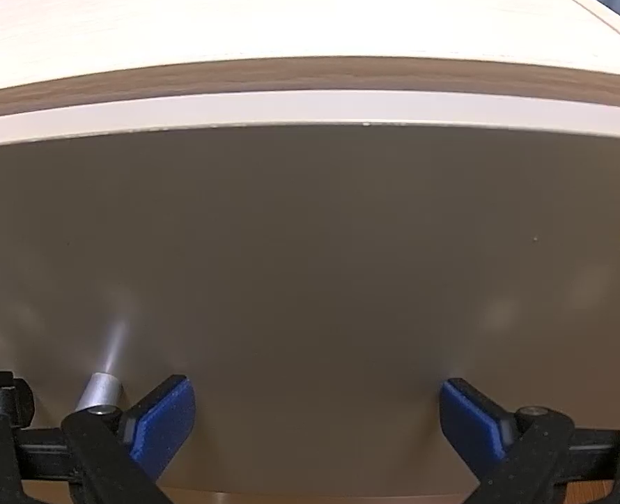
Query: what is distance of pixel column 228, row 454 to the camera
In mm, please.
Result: About 159 mm.
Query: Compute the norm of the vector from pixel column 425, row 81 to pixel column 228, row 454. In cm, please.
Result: Looks like 12.7 cm.
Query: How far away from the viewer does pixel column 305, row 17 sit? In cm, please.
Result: Pixel column 305, row 17 sits about 13.8 cm away.
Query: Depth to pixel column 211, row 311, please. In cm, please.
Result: The camera is 11.9 cm from pixel column 211, row 311.
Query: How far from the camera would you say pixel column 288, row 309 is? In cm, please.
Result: Looks like 11.8 cm.
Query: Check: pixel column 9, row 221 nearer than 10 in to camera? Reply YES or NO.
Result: YES.
